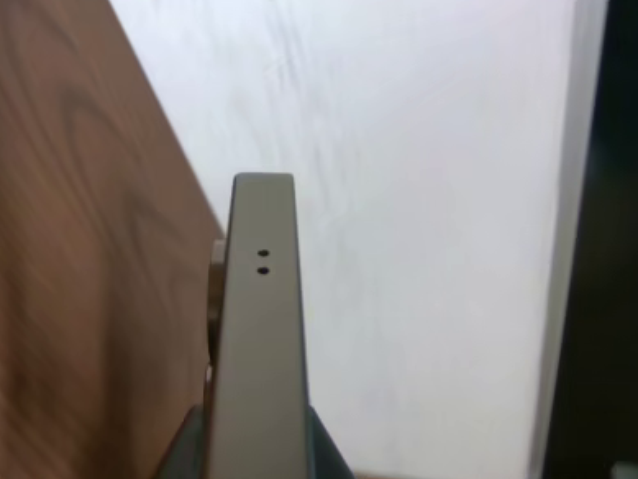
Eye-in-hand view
From the viewpoint of this photo, the spot at x=360, y=465 is 114 centimetres away.
The depth of the spot at x=637, y=476 is 101 centimetres.
Between the spot at x=558, y=82 and the spot at x=389, y=296, the one lying at greater depth is the spot at x=389, y=296.
The depth of the spot at x=543, y=122 is 46 centimetres.
Seen from the camera, the spot at x=512, y=35 lies at a depth of 41 centimetres.
The spot at x=497, y=123 appears at a camera distance of 47 centimetres.
The spot at x=543, y=122 and the spot at x=389, y=296 are 29 centimetres apart.
